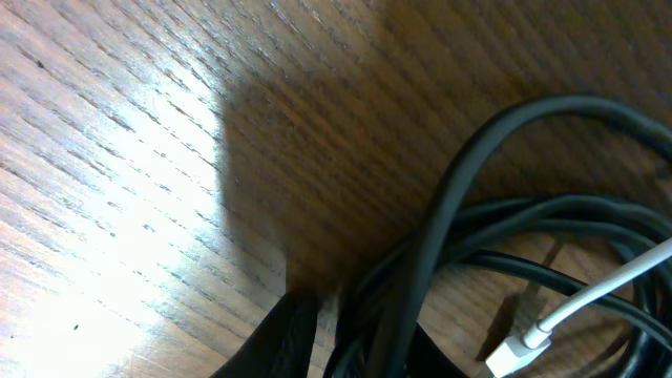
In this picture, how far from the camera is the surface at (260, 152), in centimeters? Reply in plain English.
The camera sees the surface at (260, 152) at a depth of 7.5 centimeters.
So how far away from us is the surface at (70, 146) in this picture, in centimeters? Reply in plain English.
Looking through the camera, the surface at (70, 146) is about 7.2 centimeters away.
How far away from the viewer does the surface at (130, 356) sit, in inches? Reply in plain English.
The camera sees the surface at (130, 356) at a depth of 4.0 inches.
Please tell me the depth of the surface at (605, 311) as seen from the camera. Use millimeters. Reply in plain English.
From the lens, the surface at (605, 311) is about 103 millimeters away.
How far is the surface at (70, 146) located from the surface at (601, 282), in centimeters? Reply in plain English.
In the real scene, the surface at (70, 146) and the surface at (601, 282) are separated by 11.9 centimeters, point to point.
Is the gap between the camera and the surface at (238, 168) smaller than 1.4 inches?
no
